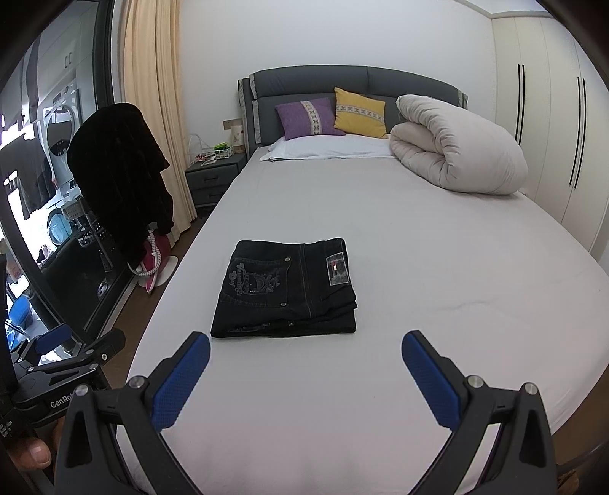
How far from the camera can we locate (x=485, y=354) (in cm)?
31.0

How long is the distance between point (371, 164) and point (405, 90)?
3.801 ft

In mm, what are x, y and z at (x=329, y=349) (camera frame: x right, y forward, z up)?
(42, 370, -141)

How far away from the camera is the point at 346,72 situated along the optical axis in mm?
1478

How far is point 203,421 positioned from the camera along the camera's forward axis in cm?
27.1

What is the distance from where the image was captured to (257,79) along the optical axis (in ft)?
4.996

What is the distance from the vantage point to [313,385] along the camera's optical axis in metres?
0.320

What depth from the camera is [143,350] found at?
0.369 metres

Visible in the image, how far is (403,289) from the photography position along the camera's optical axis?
1.513ft

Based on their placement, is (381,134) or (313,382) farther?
(381,134)

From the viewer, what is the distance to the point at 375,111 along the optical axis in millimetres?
1556

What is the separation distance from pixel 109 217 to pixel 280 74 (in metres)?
1.693

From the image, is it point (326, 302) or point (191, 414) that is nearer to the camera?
point (191, 414)

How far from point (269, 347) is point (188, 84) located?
2382mm

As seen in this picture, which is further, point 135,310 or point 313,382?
point 135,310

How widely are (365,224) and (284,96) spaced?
1620 mm

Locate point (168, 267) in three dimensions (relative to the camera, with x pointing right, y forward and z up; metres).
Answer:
(-0.988, 1.519, -0.029)

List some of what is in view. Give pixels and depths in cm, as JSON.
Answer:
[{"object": "dark coat", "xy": [122, 179], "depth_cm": 95.2}, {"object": "rolled duvet", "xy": [457, 149], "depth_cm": 78.3}, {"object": "black pants", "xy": [286, 289], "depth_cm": 43.2}]
